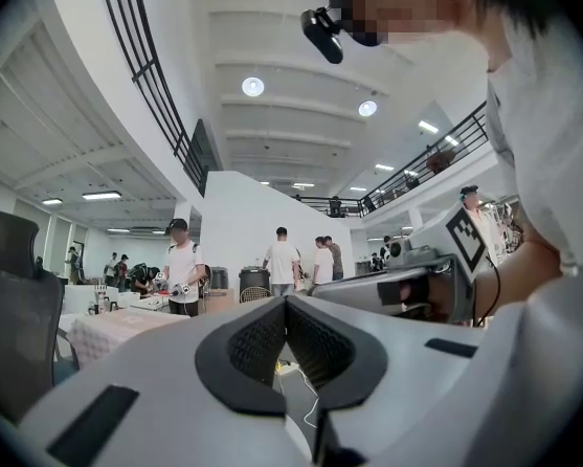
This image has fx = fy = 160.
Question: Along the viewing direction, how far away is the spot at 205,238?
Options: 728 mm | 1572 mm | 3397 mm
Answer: 3397 mm

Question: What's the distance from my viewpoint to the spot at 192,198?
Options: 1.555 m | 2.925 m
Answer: 2.925 m

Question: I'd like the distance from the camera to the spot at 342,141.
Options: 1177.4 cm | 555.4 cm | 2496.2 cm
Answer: 555.4 cm

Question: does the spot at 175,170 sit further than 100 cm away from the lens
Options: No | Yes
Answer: Yes

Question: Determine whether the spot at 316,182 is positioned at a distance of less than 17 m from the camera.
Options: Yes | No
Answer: Yes

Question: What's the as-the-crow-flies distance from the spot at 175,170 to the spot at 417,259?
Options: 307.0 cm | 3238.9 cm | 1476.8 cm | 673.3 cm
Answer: 307.0 cm

